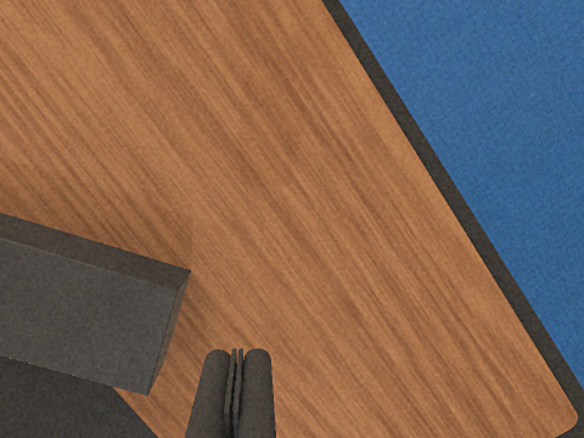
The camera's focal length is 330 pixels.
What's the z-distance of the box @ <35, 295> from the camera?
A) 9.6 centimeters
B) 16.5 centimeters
B

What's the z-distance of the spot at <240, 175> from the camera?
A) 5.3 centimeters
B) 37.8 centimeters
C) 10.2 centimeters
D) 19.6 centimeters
D

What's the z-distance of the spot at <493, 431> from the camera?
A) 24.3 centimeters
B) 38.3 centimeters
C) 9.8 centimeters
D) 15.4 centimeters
A

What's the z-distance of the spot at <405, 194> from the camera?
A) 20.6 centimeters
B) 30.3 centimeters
A

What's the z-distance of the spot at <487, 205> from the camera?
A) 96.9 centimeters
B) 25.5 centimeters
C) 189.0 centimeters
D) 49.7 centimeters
A

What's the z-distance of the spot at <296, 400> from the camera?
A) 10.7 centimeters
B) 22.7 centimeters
B

